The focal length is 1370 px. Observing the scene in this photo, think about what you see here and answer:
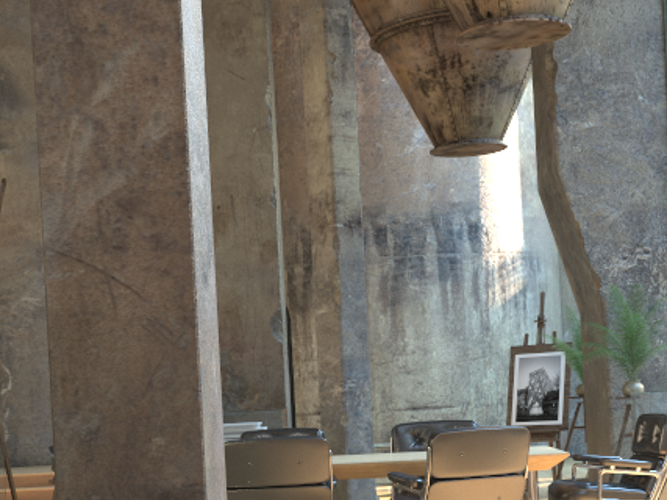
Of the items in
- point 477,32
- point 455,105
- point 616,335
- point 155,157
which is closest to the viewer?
point 155,157

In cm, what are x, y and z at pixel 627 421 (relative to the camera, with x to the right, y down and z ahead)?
(235, 138, 1112)

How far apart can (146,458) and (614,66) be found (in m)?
7.70

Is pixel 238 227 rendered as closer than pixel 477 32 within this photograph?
No

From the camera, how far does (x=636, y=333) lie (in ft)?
36.5

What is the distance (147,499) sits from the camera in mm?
5398

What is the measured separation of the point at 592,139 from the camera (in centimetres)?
1200

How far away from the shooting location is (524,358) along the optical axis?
49.0 feet

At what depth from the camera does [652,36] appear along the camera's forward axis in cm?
1207

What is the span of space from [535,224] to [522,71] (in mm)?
5483

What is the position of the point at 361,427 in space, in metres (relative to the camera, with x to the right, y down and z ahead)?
(0.24, 1.49, 11.52)

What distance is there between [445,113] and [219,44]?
9.94ft

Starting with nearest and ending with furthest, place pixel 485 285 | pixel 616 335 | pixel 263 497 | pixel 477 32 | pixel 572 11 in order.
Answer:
pixel 263 497
pixel 477 32
pixel 616 335
pixel 572 11
pixel 485 285

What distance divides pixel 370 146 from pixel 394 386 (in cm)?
330

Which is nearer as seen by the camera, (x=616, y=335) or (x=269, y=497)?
(x=269, y=497)

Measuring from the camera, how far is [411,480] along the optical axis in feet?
24.7

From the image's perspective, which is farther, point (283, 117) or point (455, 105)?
point (283, 117)

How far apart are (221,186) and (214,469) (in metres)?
7.03

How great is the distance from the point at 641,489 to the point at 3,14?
13.8 meters

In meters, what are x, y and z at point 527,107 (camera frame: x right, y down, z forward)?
(2.72, -1.99, 20.13)

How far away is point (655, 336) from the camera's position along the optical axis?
1180 centimetres

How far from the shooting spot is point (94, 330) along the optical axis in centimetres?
547

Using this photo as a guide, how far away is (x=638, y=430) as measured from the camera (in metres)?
8.74
